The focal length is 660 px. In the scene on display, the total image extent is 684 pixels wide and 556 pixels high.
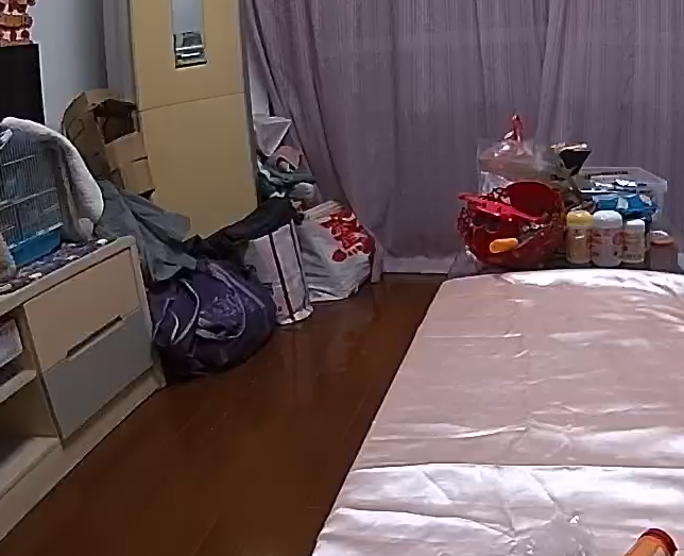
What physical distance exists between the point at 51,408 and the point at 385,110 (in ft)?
5.54

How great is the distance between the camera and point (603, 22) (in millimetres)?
2192

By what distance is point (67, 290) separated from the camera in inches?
62.04

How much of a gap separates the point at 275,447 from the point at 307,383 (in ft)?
1.16

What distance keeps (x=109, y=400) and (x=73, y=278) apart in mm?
352

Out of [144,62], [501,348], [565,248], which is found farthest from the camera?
[144,62]

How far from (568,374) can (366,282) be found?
196.0 centimetres

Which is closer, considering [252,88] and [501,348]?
[501,348]

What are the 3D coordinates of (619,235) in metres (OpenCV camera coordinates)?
(0.527, -0.096, 1.187)

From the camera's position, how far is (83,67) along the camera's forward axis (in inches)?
93.36

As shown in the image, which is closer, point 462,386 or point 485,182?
point 462,386

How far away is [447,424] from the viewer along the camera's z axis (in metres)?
0.67

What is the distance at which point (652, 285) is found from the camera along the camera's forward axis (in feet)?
3.35

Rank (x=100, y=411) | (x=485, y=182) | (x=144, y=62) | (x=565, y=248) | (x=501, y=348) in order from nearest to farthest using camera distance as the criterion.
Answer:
(x=501, y=348)
(x=565, y=248)
(x=485, y=182)
(x=100, y=411)
(x=144, y=62)

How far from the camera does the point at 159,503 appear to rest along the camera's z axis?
1347mm

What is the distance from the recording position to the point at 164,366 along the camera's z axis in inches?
76.27

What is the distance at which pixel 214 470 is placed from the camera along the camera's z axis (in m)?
1.45

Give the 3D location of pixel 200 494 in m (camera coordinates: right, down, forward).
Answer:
(-0.324, 0.452, 1.356)

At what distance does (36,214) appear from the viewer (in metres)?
1.65

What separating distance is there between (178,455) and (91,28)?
5.930 ft

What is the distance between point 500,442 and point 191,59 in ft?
6.69

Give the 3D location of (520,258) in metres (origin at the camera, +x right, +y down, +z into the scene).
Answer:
(0.332, -0.040, 1.198)

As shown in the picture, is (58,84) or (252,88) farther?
(252,88)
